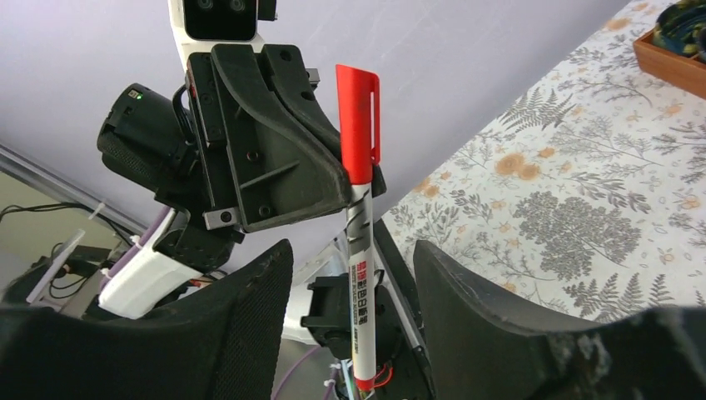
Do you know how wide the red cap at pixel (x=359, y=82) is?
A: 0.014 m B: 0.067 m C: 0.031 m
A
